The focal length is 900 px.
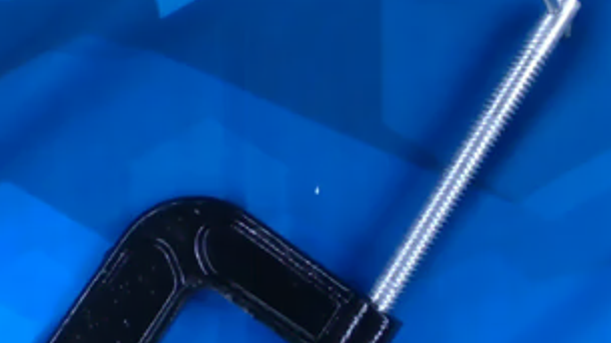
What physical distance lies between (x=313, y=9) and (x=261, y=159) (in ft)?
0.256

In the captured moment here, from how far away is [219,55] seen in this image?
43.9 centimetres

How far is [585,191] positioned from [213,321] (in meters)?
0.195

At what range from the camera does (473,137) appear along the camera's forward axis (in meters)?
0.438

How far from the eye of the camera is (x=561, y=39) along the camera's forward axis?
0.447 metres

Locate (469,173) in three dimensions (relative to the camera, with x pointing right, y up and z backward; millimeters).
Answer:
(79, -1, -438)

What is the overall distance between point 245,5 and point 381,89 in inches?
3.10

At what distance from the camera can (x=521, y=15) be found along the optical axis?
0.446 metres

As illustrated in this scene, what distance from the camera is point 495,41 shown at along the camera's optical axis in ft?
1.465

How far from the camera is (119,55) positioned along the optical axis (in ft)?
1.428

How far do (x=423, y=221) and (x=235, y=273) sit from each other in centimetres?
9.3

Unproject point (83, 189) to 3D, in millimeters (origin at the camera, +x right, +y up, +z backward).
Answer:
(-109, -9, -439)

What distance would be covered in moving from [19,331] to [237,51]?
0.173m

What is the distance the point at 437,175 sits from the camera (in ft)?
1.472

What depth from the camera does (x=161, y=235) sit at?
43.4 cm

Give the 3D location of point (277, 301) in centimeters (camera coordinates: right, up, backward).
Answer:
(-1.3, -6.2, -43.2)

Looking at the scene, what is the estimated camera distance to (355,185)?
0.447 m

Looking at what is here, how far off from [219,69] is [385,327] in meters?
0.146
